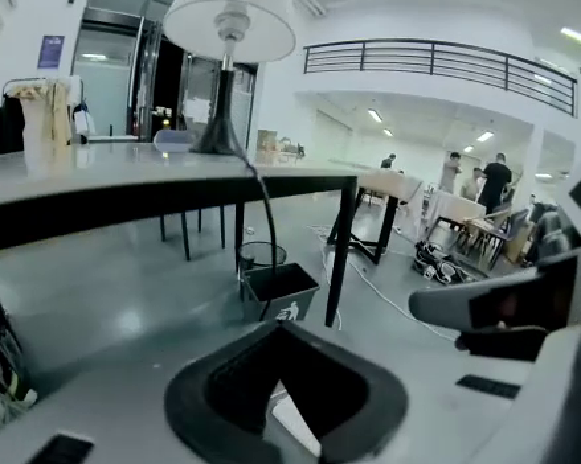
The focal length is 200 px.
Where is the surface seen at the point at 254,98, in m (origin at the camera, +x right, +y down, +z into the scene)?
(-0.759, -3.002, 3.897)

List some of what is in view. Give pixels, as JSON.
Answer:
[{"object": "lamp", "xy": [230, 4]}]

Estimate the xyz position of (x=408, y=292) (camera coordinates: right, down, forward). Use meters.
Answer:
(0.838, 0.435, 1.305)

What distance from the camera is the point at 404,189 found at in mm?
1255

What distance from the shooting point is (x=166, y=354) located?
630mm

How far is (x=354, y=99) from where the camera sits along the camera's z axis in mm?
4394

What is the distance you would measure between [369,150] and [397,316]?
691.8cm

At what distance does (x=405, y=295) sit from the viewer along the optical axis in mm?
1276

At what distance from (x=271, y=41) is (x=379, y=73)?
4.792 metres

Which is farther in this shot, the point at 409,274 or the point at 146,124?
the point at 146,124

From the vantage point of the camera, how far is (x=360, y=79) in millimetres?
3660

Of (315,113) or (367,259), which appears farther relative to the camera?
(315,113)

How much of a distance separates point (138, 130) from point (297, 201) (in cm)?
262.4

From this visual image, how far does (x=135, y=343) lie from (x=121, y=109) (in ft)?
11.247

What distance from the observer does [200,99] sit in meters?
3.073

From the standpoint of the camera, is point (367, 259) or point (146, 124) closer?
point (367, 259)

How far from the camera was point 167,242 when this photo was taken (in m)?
1.361

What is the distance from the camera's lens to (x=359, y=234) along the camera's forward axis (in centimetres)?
226.9
